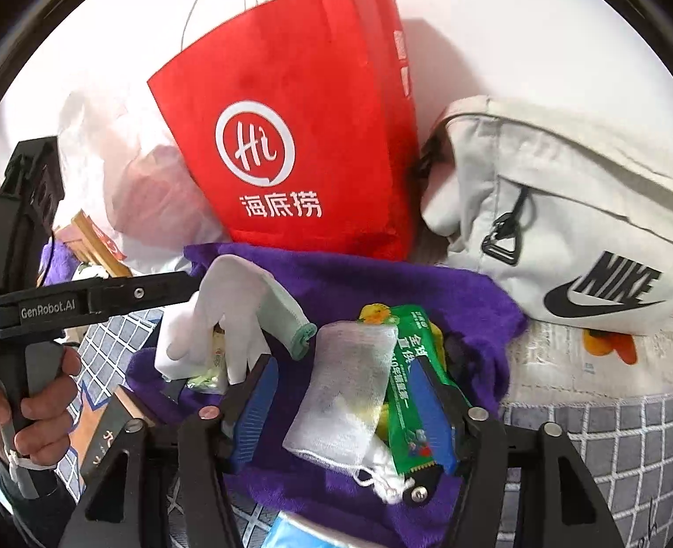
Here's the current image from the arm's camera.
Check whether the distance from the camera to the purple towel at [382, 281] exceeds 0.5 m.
nope
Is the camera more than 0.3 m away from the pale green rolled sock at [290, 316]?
nope
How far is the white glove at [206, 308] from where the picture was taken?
0.189 m
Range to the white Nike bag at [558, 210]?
0.139 m
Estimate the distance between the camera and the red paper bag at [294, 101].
0.167 m
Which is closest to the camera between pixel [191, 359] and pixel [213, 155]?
pixel [191, 359]
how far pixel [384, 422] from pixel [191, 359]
0.161 m
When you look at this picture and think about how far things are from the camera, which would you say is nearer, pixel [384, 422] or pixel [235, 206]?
pixel [384, 422]
